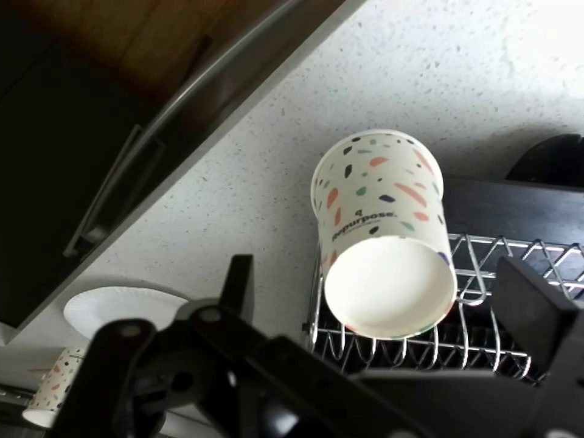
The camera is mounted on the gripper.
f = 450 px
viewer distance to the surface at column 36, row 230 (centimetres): 120.1
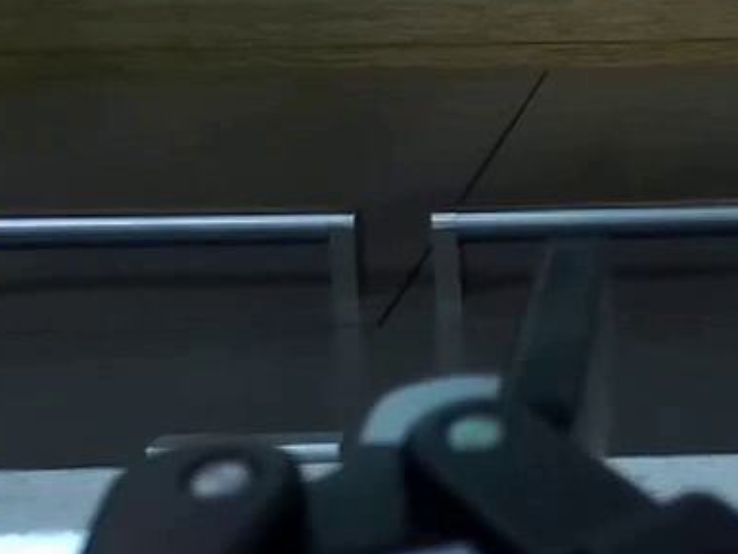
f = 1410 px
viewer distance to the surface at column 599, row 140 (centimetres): 79.6
